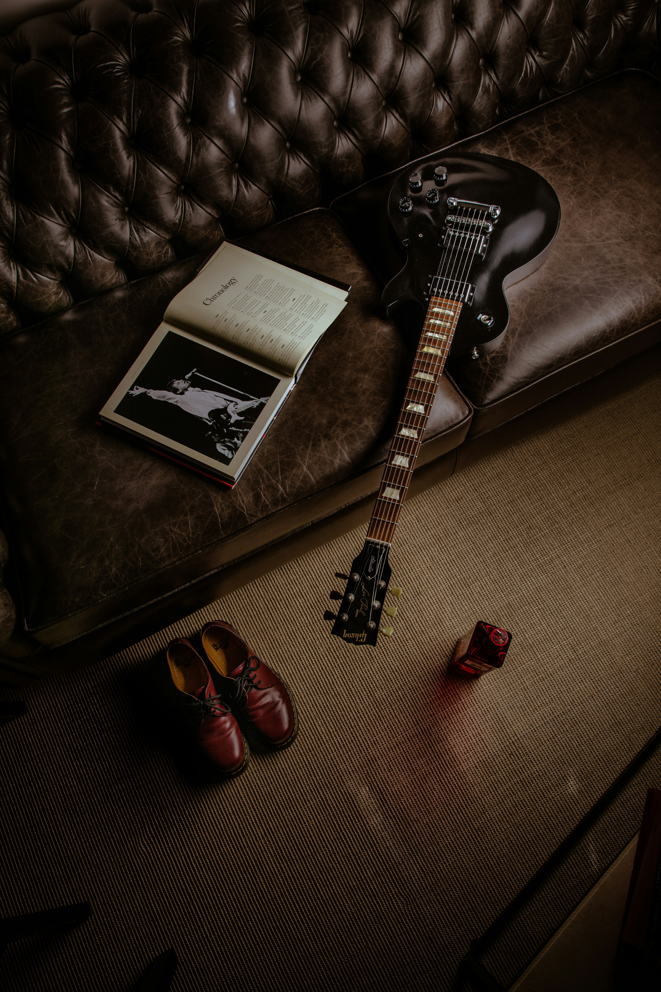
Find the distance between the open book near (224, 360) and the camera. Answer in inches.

48.1 in.

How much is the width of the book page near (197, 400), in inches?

8.2 in.

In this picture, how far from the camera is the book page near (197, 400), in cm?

119.4 cm.

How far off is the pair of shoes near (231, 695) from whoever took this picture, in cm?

131.6 cm.

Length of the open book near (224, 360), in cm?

42.2 cm.

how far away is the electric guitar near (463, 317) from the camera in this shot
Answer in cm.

125.3 cm.

